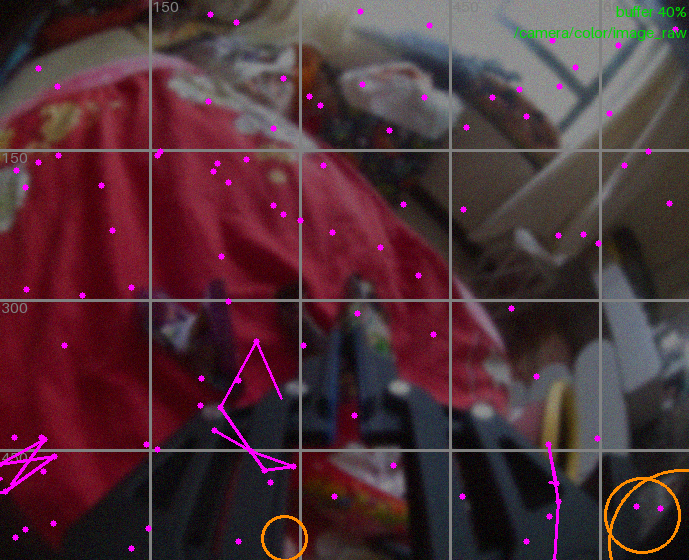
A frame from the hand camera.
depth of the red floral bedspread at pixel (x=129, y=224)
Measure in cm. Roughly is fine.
14 centimeters

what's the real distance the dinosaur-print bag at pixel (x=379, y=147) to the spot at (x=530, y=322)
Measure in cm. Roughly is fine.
120 centimeters

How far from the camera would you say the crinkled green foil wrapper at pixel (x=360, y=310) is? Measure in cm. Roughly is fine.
13 centimeters

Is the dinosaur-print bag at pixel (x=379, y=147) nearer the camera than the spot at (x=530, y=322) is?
Yes

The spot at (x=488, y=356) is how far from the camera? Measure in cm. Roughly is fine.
26 centimeters

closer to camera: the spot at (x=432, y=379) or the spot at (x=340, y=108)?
The spot at (x=432, y=379)

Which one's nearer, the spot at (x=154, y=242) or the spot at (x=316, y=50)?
The spot at (x=154, y=242)

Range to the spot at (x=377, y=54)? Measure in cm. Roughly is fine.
106 centimeters

